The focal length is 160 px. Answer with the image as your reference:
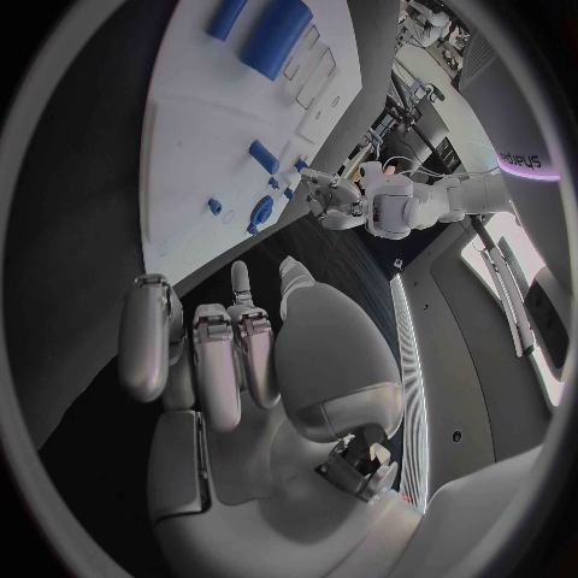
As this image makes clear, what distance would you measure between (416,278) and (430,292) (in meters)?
0.472

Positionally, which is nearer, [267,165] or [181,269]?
[267,165]

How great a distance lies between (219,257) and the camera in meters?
0.328

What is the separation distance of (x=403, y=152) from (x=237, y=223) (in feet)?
5.589

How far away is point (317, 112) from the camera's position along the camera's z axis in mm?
204

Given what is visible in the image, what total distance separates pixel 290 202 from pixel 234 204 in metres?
0.290

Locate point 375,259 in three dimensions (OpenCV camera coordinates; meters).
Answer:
(1.637, -0.429, 2.675)

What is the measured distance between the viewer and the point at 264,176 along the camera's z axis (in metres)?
0.249

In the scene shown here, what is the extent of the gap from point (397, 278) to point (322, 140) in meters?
2.933

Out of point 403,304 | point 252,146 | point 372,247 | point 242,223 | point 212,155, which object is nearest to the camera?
point 212,155

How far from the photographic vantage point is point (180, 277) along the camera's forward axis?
0.760 feet

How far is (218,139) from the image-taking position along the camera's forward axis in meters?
0.116

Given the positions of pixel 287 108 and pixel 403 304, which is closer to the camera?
pixel 287 108

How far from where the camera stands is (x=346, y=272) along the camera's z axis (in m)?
1.744

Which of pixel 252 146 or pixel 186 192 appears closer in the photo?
pixel 186 192

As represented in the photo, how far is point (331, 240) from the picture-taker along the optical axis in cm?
181.4

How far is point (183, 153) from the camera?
3.82 inches

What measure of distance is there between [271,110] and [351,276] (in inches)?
71.76

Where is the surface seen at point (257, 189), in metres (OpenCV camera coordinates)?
(-0.049, -0.139, 0.261)

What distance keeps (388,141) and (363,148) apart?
301 mm

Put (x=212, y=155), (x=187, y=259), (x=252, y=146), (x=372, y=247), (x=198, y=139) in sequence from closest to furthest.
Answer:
1. (x=198, y=139)
2. (x=212, y=155)
3. (x=252, y=146)
4. (x=187, y=259)
5. (x=372, y=247)

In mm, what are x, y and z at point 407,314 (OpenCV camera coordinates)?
(1707, 291, 1877)

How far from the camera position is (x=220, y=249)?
0.301 metres
